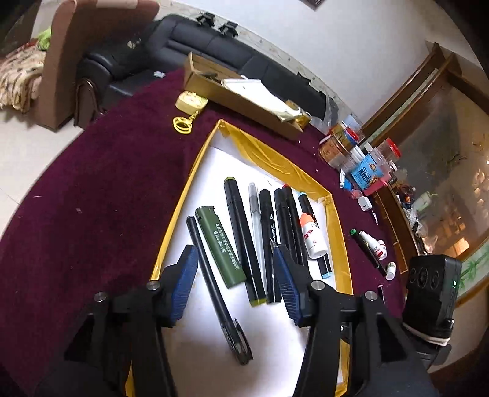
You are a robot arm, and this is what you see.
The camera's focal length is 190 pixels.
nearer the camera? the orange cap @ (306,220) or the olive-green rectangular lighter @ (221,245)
olive-green rectangular lighter
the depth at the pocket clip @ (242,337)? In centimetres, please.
12.9
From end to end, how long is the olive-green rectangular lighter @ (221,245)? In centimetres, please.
7.8
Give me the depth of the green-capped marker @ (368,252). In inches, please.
14.1
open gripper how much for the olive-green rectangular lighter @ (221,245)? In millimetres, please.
19
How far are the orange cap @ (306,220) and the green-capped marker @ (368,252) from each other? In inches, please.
10.3
